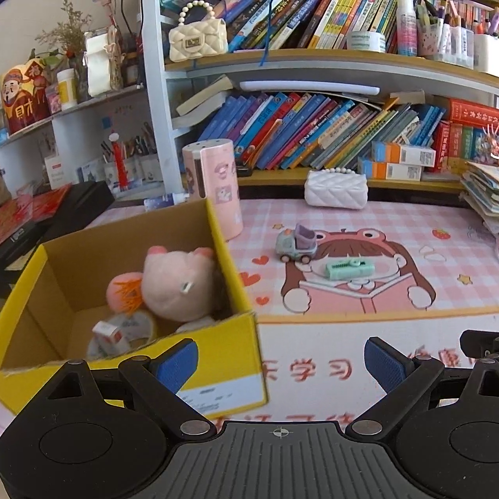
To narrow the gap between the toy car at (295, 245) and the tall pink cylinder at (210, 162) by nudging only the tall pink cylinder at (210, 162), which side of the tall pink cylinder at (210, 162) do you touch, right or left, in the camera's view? left
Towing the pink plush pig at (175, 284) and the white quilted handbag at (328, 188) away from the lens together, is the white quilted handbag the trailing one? no
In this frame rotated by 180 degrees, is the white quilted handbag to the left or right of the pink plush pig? left
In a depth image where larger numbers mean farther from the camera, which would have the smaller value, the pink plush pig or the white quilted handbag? the pink plush pig
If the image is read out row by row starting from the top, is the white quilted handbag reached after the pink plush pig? no
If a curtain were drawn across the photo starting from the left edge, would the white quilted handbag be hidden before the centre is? no
